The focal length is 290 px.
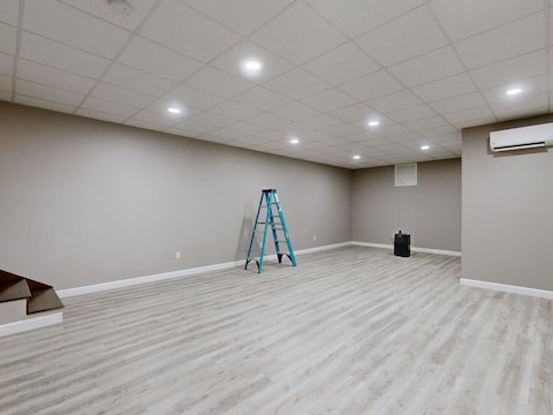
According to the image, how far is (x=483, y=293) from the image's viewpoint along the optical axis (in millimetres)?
3948

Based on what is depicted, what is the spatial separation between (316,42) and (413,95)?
1.57m

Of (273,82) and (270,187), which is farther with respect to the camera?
(270,187)

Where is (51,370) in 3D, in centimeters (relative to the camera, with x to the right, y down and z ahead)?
(-174, 128, 248)

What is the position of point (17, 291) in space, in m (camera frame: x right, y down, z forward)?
(-2.84, 0.93, 3.56)

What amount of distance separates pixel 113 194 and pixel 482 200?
5765mm

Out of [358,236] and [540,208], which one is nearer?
[540,208]

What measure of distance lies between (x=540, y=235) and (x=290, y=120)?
3.92 meters

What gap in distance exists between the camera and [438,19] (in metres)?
1.90

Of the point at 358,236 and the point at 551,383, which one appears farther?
the point at 358,236

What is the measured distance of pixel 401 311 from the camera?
3.37 metres

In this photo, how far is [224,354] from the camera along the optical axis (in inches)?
101

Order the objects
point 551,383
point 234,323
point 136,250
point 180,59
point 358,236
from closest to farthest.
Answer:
point 551,383, point 180,59, point 234,323, point 136,250, point 358,236

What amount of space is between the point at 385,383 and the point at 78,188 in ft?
15.2

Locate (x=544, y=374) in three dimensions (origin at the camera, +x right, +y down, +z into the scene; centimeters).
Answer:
(205, 127, 199)

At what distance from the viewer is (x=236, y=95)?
345 centimetres

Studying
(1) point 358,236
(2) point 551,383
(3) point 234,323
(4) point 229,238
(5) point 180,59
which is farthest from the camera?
(1) point 358,236

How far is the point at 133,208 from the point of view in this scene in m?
5.01

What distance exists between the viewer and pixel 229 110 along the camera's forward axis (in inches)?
156

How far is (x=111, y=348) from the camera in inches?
109

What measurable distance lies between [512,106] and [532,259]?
2.16 metres

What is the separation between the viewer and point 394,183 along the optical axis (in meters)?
8.34

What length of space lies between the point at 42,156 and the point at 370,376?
477cm
